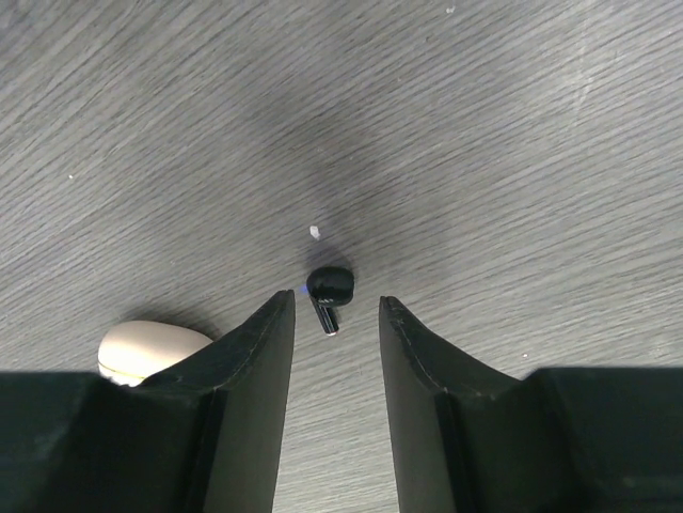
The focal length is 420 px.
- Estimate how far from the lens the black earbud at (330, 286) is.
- 152 millimetres
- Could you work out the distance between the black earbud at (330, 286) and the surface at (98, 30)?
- 113 millimetres
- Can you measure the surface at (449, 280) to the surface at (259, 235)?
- 72 millimetres
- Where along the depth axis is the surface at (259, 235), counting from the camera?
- 156 millimetres
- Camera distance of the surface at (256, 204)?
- 151 millimetres
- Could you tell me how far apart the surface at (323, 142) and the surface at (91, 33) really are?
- 82 millimetres
